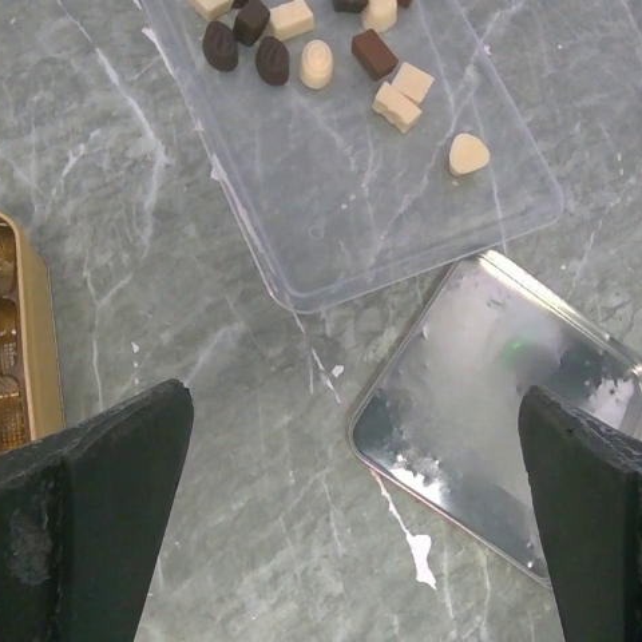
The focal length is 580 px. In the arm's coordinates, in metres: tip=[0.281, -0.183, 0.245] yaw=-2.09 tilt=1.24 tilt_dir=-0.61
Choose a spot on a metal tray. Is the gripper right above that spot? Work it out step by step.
Metal tray: pixel (496, 340)
Where the gripper would land: (268, 471)
Error right in the picture ≈ 0.159 m
Error up in the picture ≈ 0.098 m
Picture right, in the arm's axes = (cos(yaw), sin(yaw)) = (cos(-2.09), sin(-2.09)) = (-0.496, -0.868)
Picture up, in the arm's axes = (-sin(yaw), cos(yaw)) = (0.868, -0.496)
Move = error right * picture right + error up * picture up = 0.159 * (-0.496, -0.868) + 0.098 * (0.868, -0.496) = (0.006, -0.187) m
New position = tip + move = (0.281, -0.183) + (0.006, -0.187) = (0.287, -0.370) m
Distance to move = sqrt(0.006^2 + (-0.187)^2) = 0.187 m
Lined up (within 0.02 m)? 0.187 >= 0.02, so no
